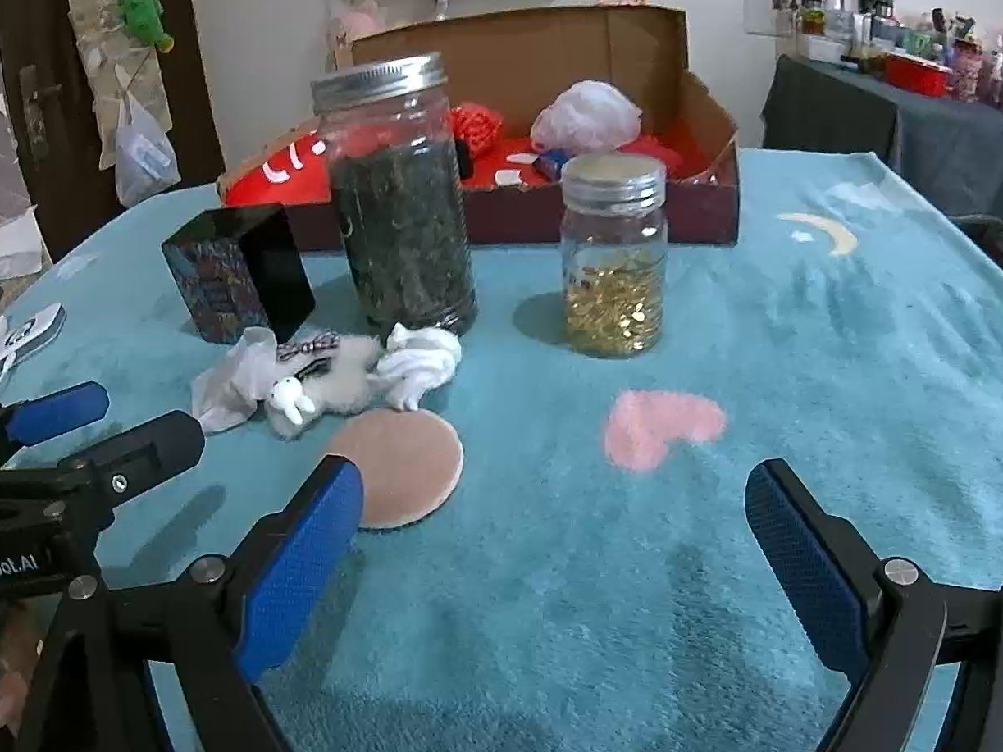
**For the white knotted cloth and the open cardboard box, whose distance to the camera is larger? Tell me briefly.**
The open cardboard box sits farther back.

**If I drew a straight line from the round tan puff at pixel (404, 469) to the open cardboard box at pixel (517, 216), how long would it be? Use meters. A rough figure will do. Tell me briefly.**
I get 0.18 metres.

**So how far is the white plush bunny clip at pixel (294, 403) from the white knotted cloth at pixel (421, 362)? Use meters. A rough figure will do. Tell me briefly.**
It comes to 0.06 metres.

